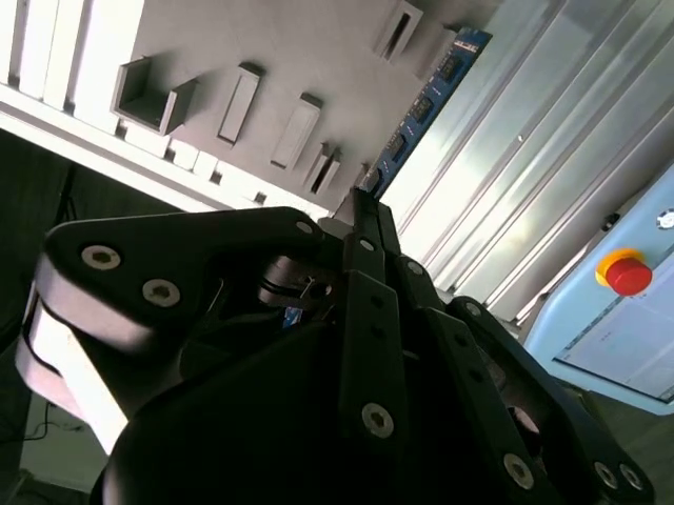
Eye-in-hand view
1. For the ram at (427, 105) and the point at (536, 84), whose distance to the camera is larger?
the point at (536, 84)
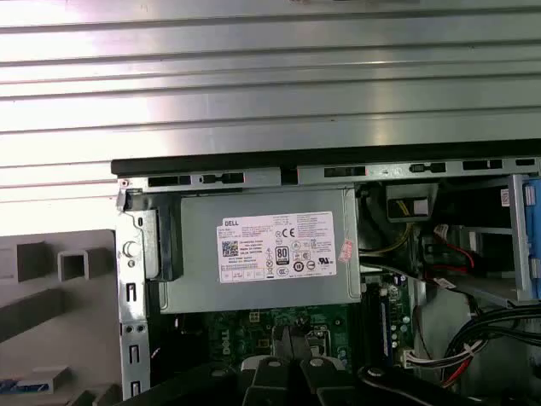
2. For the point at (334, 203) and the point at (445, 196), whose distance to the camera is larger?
the point at (445, 196)
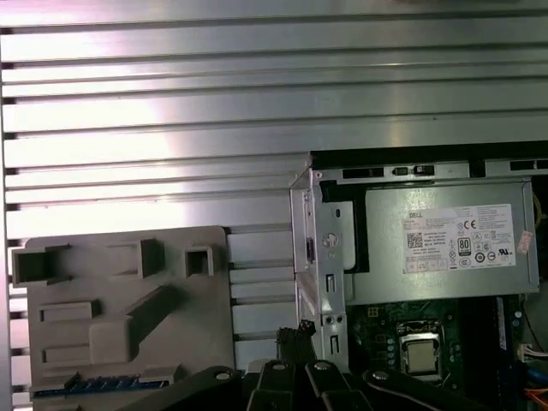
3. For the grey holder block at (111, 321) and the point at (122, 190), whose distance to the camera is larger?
the point at (122, 190)
